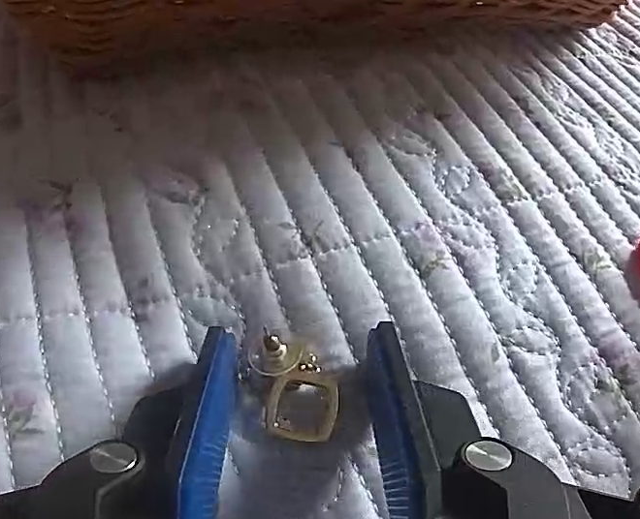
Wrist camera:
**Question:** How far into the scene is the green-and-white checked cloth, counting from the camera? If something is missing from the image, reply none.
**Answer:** none

